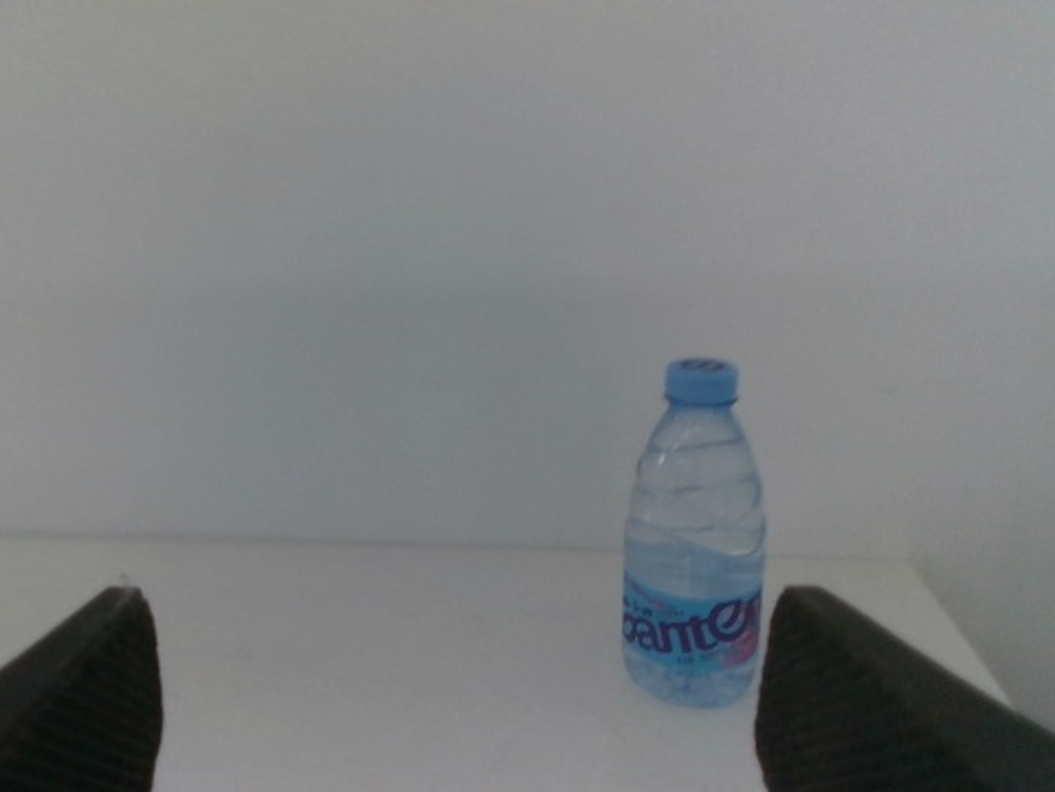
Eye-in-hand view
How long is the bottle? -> 6.4 inches
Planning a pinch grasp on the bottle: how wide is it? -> 2.4 inches
